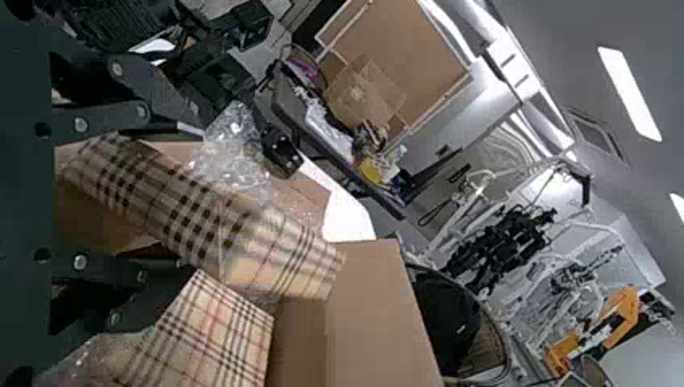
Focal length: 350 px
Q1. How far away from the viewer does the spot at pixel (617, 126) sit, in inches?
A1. 163.2 in

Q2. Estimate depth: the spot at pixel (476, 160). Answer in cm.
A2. 474.2 cm

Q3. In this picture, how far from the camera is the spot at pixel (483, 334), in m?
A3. 1.365 m

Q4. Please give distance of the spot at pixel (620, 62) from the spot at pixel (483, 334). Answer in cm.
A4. 308.3 cm

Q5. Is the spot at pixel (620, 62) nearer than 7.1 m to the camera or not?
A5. yes

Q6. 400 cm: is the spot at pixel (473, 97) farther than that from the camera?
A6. yes

